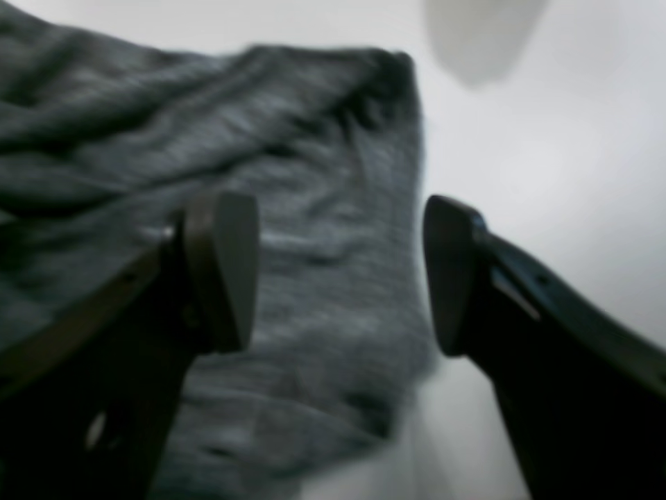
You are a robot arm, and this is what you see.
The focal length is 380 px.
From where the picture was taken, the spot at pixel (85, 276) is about 15.9 cm away.
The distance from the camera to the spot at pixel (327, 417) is 17.6 cm.
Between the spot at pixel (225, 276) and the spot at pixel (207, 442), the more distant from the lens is the spot at pixel (207, 442).
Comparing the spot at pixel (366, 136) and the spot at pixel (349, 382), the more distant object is the spot at pixel (366, 136).
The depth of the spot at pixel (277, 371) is 17.6 cm.
